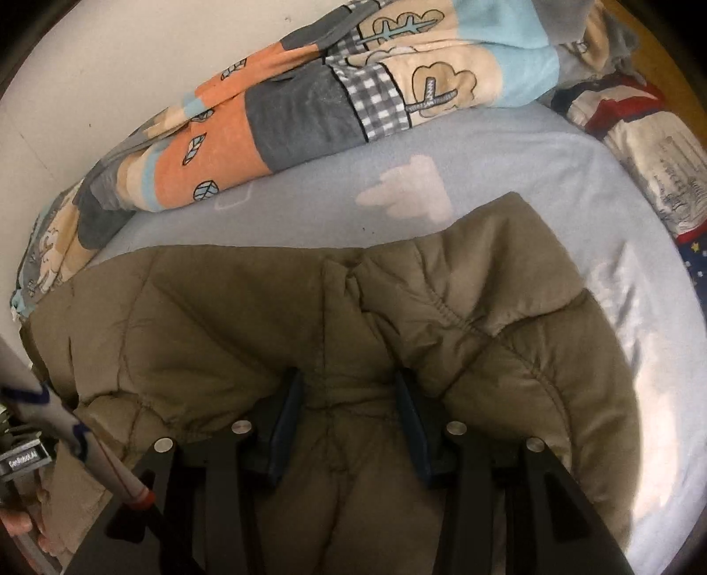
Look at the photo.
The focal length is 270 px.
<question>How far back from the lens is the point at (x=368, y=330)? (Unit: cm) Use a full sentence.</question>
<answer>The camera is separated from the point at (x=368, y=330) by 11.3 centimetres.</answer>
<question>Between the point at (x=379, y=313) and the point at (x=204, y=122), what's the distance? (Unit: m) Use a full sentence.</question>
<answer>The straight-line distance between the point at (x=379, y=313) and the point at (x=204, y=122) is 0.373 metres.</answer>
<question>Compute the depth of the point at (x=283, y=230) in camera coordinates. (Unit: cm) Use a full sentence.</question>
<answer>Looking through the camera, the point at (x=283, y=230) is about 25.2 centimetres away.</answer>
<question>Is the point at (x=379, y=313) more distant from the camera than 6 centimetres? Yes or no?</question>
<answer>Yes</answer>
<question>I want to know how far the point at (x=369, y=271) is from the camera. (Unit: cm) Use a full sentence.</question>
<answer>In this image, the depth of the point at (x=369, y=271) is roughly 12.0 centimetres.</answer>
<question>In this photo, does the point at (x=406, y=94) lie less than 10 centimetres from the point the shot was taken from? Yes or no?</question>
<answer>No</answer>
